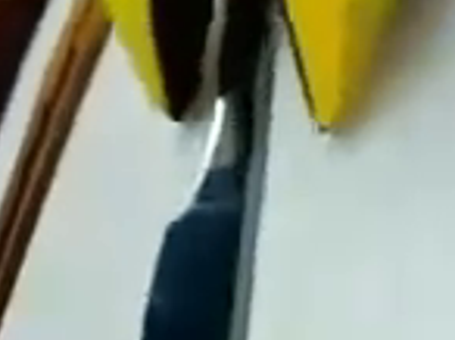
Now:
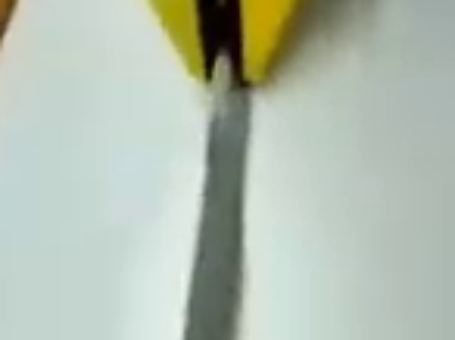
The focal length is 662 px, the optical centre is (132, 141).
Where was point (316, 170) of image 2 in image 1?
[396, 175]
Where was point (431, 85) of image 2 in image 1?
out of view
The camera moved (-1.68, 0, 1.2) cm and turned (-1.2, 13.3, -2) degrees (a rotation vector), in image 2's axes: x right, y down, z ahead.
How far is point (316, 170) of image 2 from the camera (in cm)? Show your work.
Same point in image 1: (396, 175)
Lens distortion: too large to triangulate
Depth by eye ≈ 15.7 cm
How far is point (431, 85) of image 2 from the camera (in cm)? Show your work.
Same point in image 1: out of view, so can't triangulate
Depth by eye ≈ 15.8 cm
